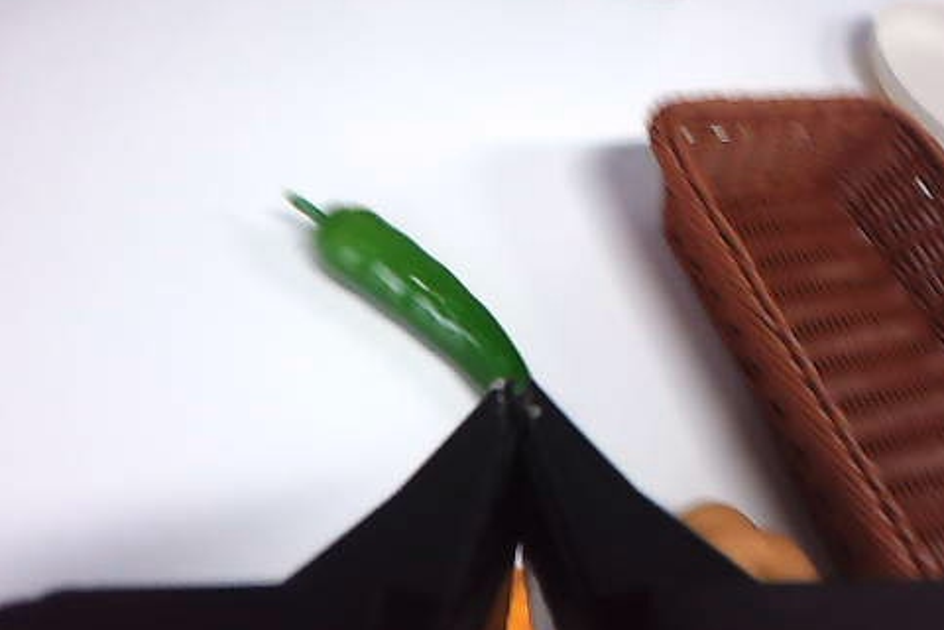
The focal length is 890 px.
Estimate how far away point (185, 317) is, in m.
0.359
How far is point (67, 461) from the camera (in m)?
0.311
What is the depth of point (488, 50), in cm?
53.4
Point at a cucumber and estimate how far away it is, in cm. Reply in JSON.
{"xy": [419, 296], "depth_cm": 36.9}
